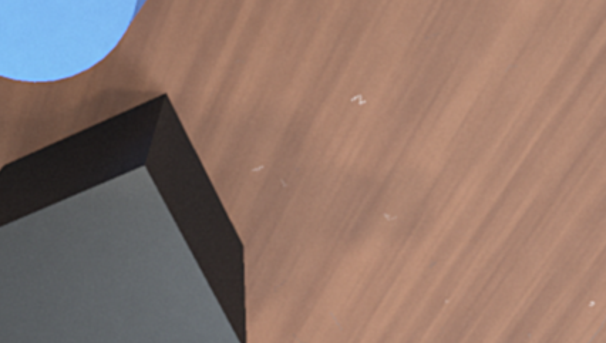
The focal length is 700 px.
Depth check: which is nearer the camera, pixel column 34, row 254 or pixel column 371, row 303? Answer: pixel column 34, row 254
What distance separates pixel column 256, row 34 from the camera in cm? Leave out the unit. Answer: 14.2
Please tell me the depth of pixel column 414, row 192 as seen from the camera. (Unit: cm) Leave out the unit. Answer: 16.0
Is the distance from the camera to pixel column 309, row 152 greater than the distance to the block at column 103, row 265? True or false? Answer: True
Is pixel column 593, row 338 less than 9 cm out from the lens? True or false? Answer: False
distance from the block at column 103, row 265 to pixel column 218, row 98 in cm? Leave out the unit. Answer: 4.7
